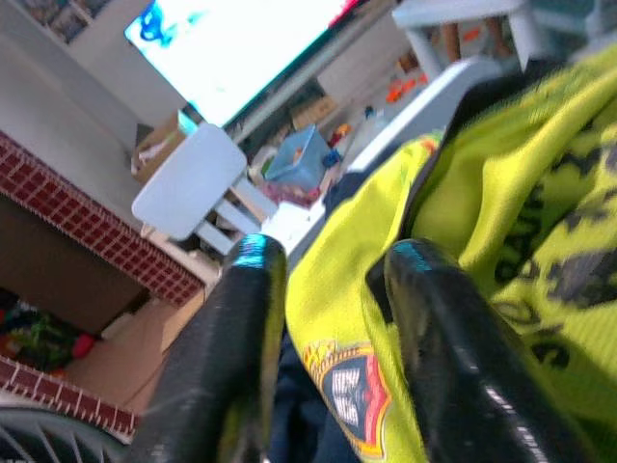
Depth comparison between the spot at pixel (x=171, y=173) and the spot at pixel (x=574, y=172): which is farther? Format: JSON
Answer:
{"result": "spot at pixel (x=171, y=173)"}
Looking at this photo, what's the depth of the spot at pixel (x=517, y=255), in centimeters? Format: JSON
Answer:
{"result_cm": 12.6}
How far off is the spot at pixel (x=581, y=174) from whoever took this picture, in centimeters? Format: JSON
Answer:
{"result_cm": 12.0}
Give me the depth of the spot at pixel (x=204, y=199). (Unit: centimeters) Format: JSON
Answer:
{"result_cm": 110.9}
For the spot at pixel (x=216, y=174) and the spot at pixel (x=507, y=199), whose distance to the camera is larger? Format: JSON
Answer:
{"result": "spot at pixel (x=216, y=174)"}
What's the distance between the spot at pixel (x=171, y=173) and the spot at pixel (x=507, y=199), in centimeters? Format: JSON
Answer:
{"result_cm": 106.8}
